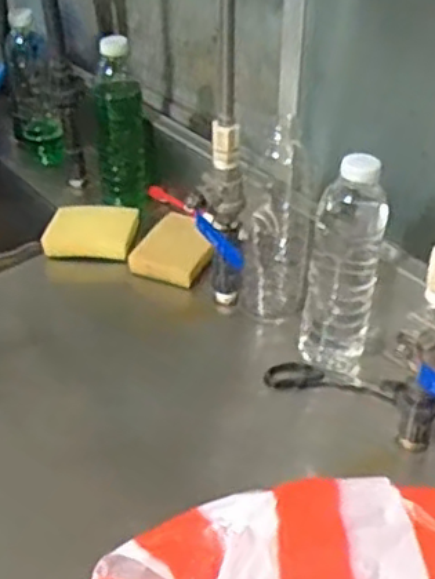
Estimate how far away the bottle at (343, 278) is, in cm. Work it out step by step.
Edges: (363, 152), (324, 368)
Actual span ≈ 19.6 cm
Apparent span = √((363 − 324)² + (368 − 152)²) = 219 px
Focal length ≈ 810 px
Distance = focal length × actual span / apparent span = 810 × 19.6 / 219 = 72.5 cm
